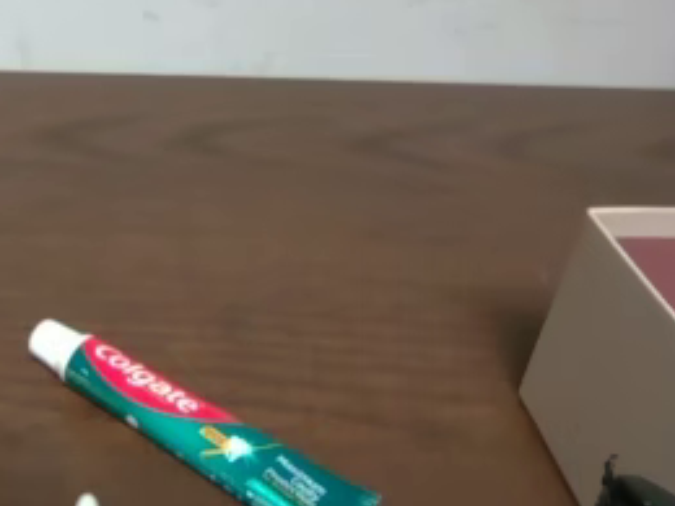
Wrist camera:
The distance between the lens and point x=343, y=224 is 18.3 in.
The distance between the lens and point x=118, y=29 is 22.3 in.
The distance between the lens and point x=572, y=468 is 13.0 in.
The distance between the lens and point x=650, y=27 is 26.0 in.
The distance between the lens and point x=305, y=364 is 14.4 in.
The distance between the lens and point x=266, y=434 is 13.0 in.
